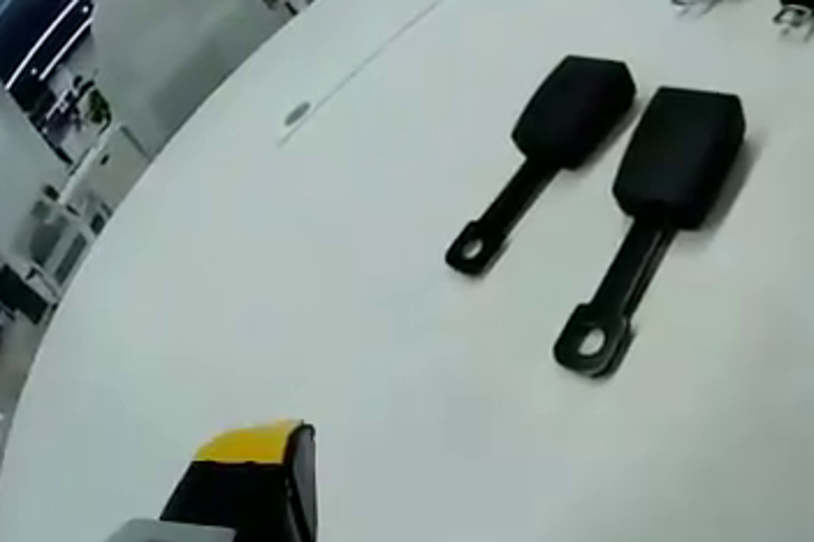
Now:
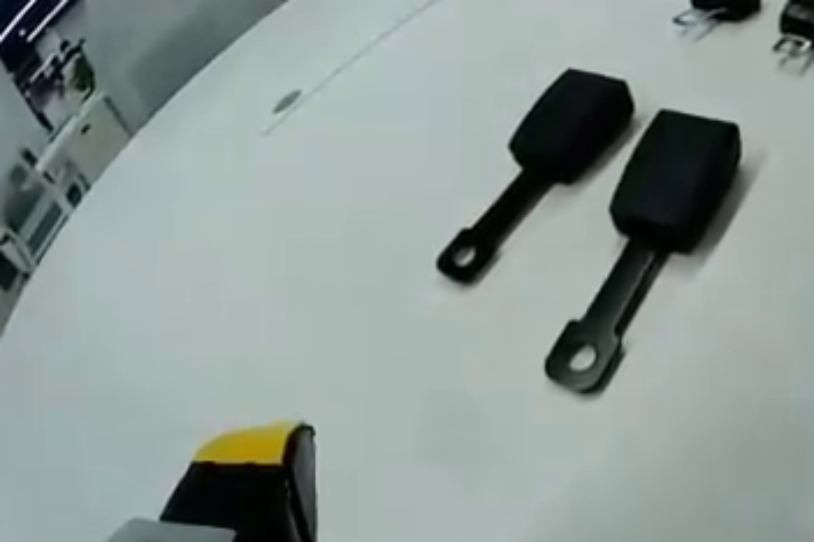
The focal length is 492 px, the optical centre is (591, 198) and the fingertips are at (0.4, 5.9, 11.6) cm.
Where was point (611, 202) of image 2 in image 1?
[614, 184]
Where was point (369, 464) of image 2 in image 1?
[380, 462]
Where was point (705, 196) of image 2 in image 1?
[709, 171]
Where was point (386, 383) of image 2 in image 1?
[396, 380]
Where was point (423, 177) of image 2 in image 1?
[430, 175]
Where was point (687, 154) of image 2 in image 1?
[689, 129]
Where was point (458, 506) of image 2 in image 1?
[469, 500]
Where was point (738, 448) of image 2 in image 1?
[754, 426]
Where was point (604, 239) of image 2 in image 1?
[609, 221]
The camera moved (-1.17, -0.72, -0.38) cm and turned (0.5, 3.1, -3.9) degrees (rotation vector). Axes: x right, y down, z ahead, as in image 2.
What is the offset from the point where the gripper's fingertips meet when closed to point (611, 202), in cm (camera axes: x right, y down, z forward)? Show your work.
In image 1: (614, 184)
Lens distortion: small
Corrected for the turn = (614, 184) rotated by (-0.5, -3.1, 3.9) degrees = (588, 189)
Parallax in x = 588 - 611 = -23 px
Pixels from centre = 588 - 591 = -3 px
Depth = (focal length × move right - pixels from centre × move ahead) / parallax = (492 × (-1.17) - (-3) × (-0.38)) / (-23) = (-575.64 - 1.14) / (-23) = -576.78 / (-23) = 25.1 cm
Right of the camera = (x - centre x) × depth / focal length = (611 - 591) × 25.1 / 492 = 1.0 cm
Down from the camera = (y - centre y) × depth / focal length = (202 - 198) × 25.1 / 492 = 0.2 cm
Offset = (right, down, depth) - fingertips = (1.0, 0.2, 25.1) - (0.4, 5.9, 11.6) = (0.6, -5.7, 13.5) cm
Between the fingers? no
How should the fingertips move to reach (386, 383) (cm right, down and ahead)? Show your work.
In image 1: (396, 380)
Lens distortion: too large to triangulate
Depth by eye ≈ 22.1 cm
Right of the camera ≈ -10.4 cm
Down from the camera ≈ 9.3 cm
Offset = (right, down, depth) - fingertips = (-10.4, 9.3, 22.1) - (0.4, 5.9, 11.6) = (-10.8, 3.4, 10.5) cm
Between the fingers? no
